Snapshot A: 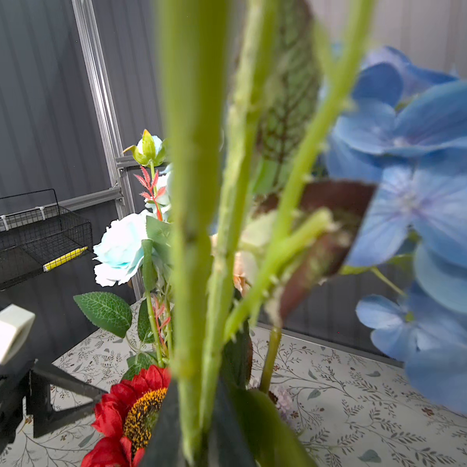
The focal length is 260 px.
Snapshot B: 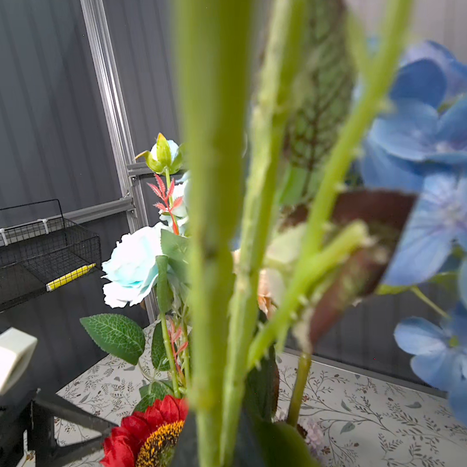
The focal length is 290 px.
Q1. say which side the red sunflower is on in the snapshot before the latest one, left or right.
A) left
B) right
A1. A)

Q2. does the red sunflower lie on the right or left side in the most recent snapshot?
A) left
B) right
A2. A)

